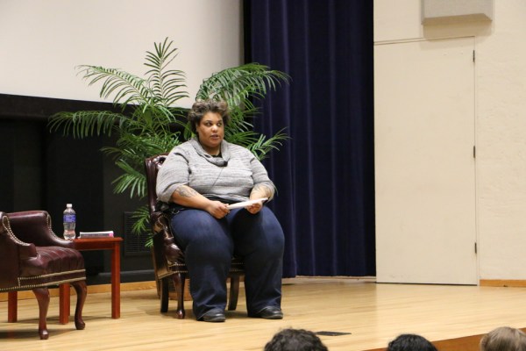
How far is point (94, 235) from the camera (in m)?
7.454
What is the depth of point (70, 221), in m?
7.640
